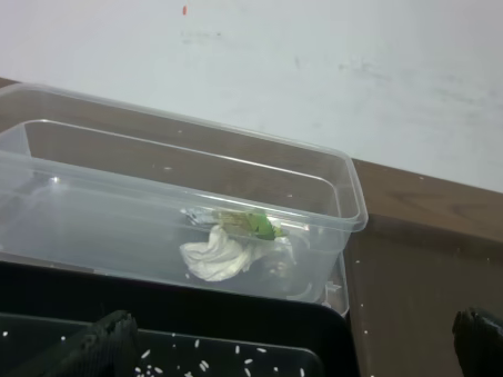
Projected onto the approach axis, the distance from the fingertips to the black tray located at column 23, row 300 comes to 12.2 cm.
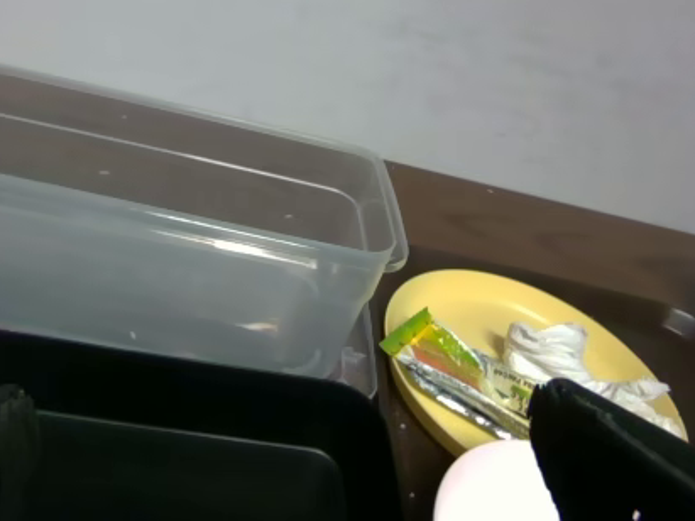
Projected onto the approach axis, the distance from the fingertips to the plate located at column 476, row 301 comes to 26.6 cm.
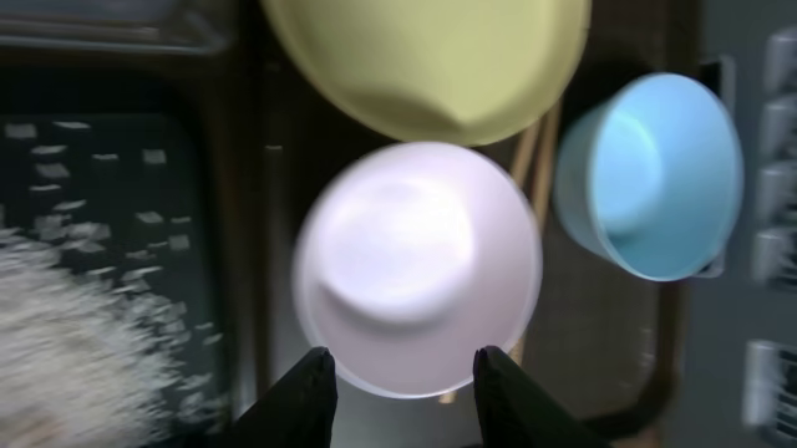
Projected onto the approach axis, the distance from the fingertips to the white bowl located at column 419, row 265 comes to 12.9 cm.
